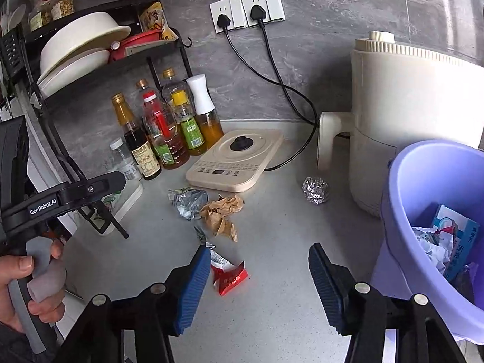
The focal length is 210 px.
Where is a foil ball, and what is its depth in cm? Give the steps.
Position in the image: (314, 191)
Opposite edges: (315, 177), (315, 204)
Size in pixels = 204 - 177 = 27 px
True size ~ 4.4 cm
Depth = focal length * true size / size in pixels = 210 * 4.4 / 27 = 34.2 cm
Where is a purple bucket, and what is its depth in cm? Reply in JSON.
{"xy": [405, 266], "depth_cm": 9.3}
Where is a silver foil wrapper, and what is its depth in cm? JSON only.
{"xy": [187, 202], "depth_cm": 34.8}
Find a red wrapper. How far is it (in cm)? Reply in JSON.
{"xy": [228, 275], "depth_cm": 26.8}
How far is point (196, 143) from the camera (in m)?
0.543
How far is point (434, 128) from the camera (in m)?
0.164
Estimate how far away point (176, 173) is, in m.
0.518
